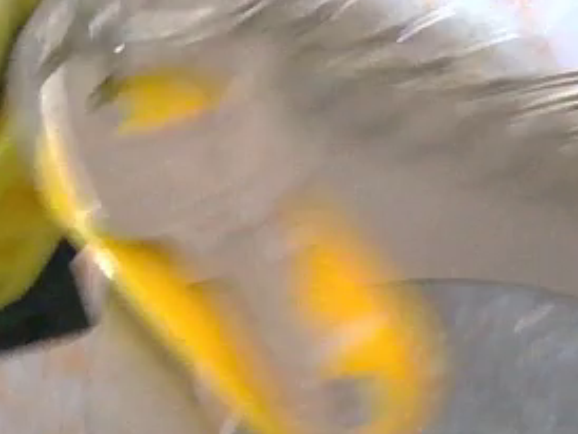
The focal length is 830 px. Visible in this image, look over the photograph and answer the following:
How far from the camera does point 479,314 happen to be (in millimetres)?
738

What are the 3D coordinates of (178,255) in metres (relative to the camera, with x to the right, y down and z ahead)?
(-0.012, 0.005, 0.094)

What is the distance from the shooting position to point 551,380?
62.5 cm

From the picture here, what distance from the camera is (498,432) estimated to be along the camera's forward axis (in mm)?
613

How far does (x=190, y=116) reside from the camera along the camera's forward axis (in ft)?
0.327

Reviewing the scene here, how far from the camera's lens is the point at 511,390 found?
2.106 ft

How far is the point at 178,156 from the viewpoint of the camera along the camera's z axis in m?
0.098

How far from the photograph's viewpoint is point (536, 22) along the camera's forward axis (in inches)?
22.06

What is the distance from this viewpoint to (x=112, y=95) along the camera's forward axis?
0.097 m

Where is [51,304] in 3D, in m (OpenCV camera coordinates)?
(-0.049, 0.019, 0.176)

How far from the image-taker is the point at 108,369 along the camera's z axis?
0.309 feet

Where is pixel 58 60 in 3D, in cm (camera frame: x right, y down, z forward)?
(-2.5, -1.7, 9.6)
